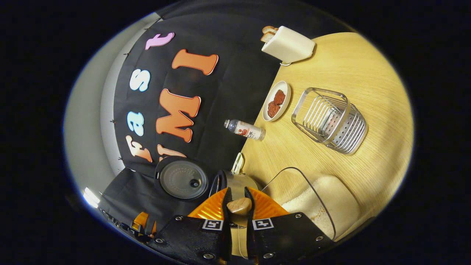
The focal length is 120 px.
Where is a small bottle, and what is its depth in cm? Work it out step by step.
Pixel: (239, 127)
Edge pixels: (224, 122), (264, 136)
Size in the image = √((264 - 224)² + (136 - 122)²) = 42 px
Real size ≈ 19.5 cm
Depth = focal length × real size / size in the image = 120 × 19.5 / 42 = 55.7 cm
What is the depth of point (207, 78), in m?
0.622
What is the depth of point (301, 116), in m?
0.341
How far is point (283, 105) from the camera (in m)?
0.405
